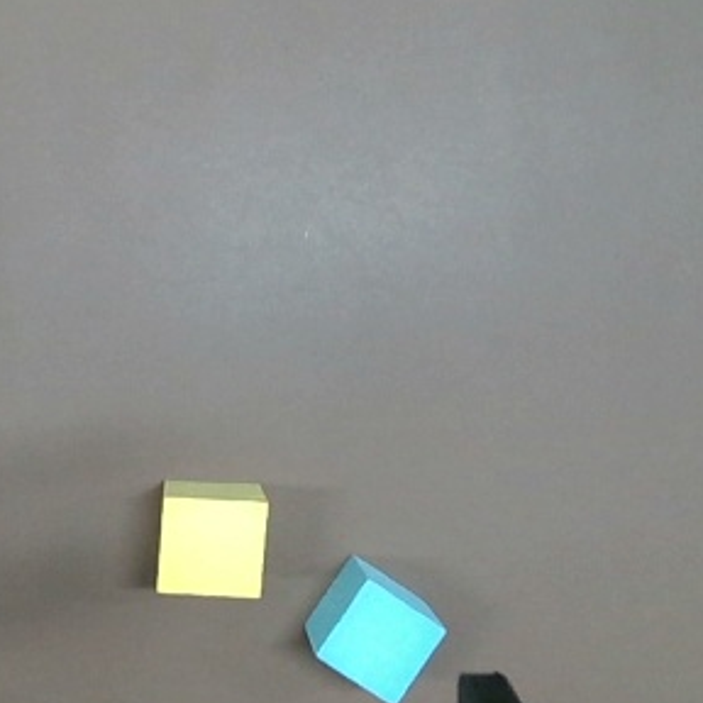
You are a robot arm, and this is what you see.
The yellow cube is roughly sixty-one millimetres across.
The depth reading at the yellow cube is five hundred sixty-six millimetres.
